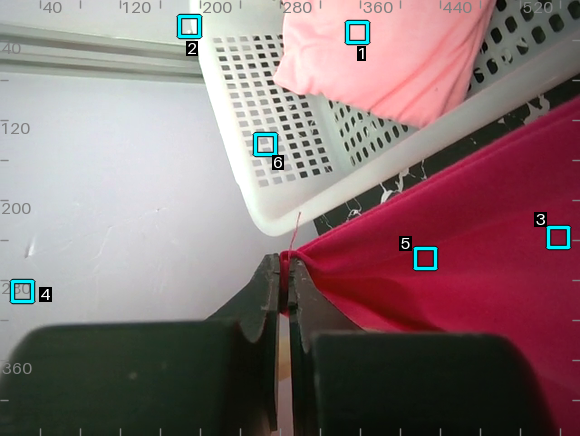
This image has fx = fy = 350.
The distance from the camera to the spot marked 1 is 28 centimeters.
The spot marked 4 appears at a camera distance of 29 centimeters.
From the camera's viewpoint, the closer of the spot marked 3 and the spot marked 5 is the spot marked 3.
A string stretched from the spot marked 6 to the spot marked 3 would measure 25 centimeters.
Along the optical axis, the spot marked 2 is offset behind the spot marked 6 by 6 centimeters.
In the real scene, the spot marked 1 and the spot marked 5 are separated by 20 centimeters, point to point.
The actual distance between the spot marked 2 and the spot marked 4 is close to 32 centimeters.
